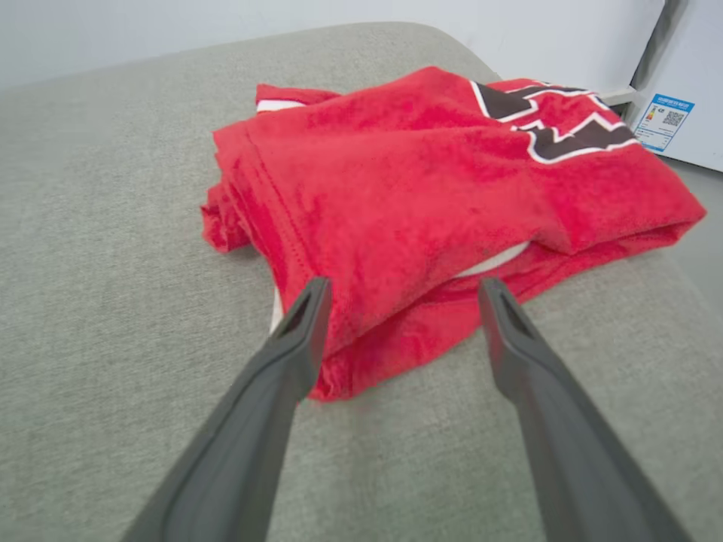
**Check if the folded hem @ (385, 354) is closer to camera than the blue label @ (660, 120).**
yes

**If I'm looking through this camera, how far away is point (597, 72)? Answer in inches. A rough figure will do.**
I'd estimate 27 inches.

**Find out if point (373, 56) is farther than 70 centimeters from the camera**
no

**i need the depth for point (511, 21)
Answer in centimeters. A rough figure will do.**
57 centimeters, roughly.

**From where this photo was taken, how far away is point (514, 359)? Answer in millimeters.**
That's 79 millimeters.

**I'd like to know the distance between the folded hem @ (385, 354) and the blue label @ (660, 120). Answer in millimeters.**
roughly 820 millimeters

